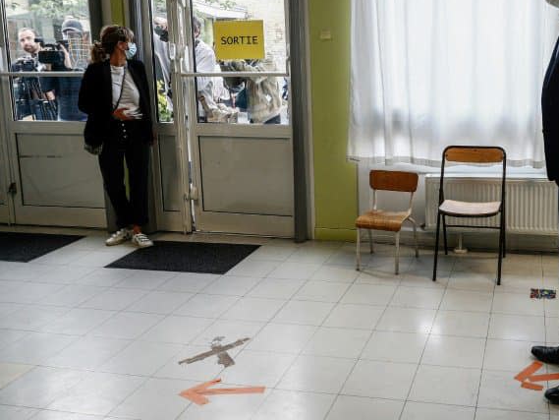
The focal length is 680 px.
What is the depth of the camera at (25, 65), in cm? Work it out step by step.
Edges: (11, 65), (37, 64)
Physical span: about 21.1 cm
Span in pixels = sqrt((37 - 11)^2 + (65 - 64)^2) = 26 px
Depth = focal length * physical span / span in pixels = 680 * 21.1 / 26 = 551.8 cm
